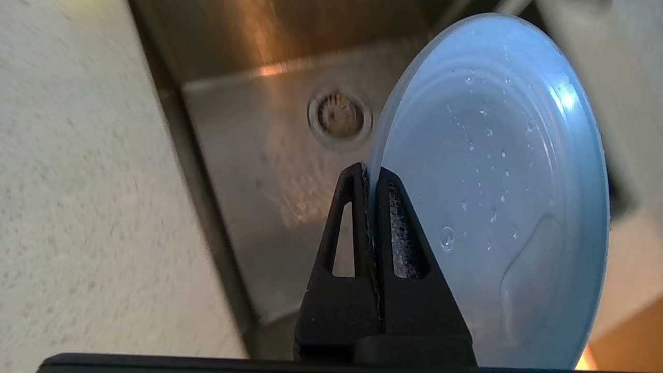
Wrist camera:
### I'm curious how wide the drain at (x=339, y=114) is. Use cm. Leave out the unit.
12.0

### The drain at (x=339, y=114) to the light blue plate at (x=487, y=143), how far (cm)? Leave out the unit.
44.5

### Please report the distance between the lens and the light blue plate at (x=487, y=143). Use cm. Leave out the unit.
19.2

